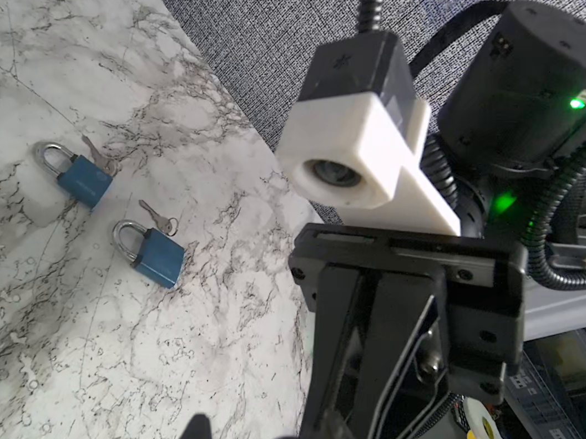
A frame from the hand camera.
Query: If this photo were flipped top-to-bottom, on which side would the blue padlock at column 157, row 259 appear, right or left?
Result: Left.
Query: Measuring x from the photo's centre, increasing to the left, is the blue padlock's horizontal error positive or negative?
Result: Positive.
